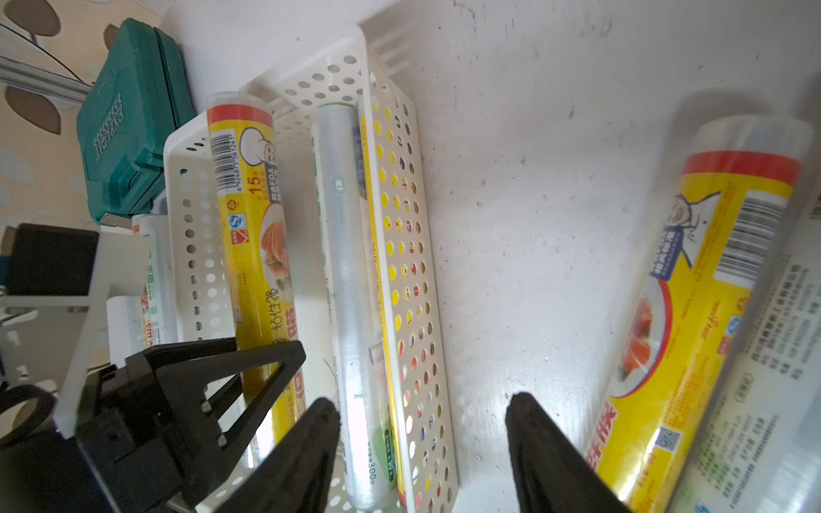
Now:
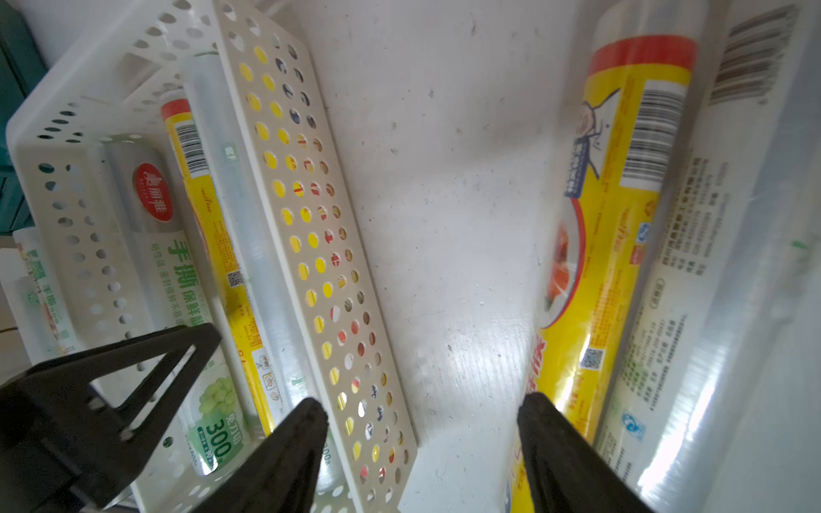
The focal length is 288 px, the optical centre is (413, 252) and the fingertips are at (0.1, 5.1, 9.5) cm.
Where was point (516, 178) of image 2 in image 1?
[597, 248]
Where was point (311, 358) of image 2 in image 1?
[394, 378]
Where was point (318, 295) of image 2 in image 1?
[403, 320]
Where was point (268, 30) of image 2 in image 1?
[393, 93]
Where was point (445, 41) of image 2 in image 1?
[543, 120]
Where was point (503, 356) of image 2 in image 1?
[562, 417]
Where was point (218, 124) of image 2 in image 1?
[334, 160]
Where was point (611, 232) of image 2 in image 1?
[700, 319]
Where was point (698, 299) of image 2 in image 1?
[793, 403]
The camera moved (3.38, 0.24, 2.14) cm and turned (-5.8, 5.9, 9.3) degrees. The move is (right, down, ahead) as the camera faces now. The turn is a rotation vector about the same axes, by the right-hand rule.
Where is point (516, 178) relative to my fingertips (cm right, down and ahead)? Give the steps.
Match in image 1: (597, 248)
Lens distortion: small
Without the rotation = (597, 248) rotated by (5.8, -5.9, -9.3) degrees = (554, 194)
Shift in x = 554 - 516 = 38 px
Pixels from centre = 554 - 413 = 141 px
Depth = (focal length * move right - pixels from centre * move ahead) / shift = (288 * 3.38 - 141 * 2.14) / 38 = (973.44 - 301.74) / 38 = 671.7 / 38 = 17.7 cm
Right of the camera: about 6.3 cm
Down from the camera: about -4.2 cm
Offset = (right, down, depth) - fingertips = (6.3, -4.2, 17.7) - (0.1, 5.1, 9.5) = (6.2, -9.3, 8.2) cm
Would the fingertips close on that exact spot? no
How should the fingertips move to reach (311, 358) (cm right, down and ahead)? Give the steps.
Match in image 1: (394, 378)
Lens distortion: small
Without the rotation = (394, 378) rotated by (5.8, -5.9, -9.3) degrees = (383, 349)
Shift in x = 383 - 311 = 72 px
Pixels from centre = 383 - 413 = -30 px
Depth = (focal length * move right - pixels from centre * move ahead) / shift = (288 * 3.38 - (-30) * 2.14) / 72 = (973.44 - (-64.2)) / 72 = 1037.64 / 72 = 14.4 cm
Right of the camera: about -5.1 cm
Down from the camera: about 5.0 cm
Offset = (right, down, depth) - fingertips = (-5.1, 5.0, 14.4) - (0.1, 5.1, 9.5) = (-5.2, -0.1, 4.9) cm
Would the fingertips close on that exact spot? no
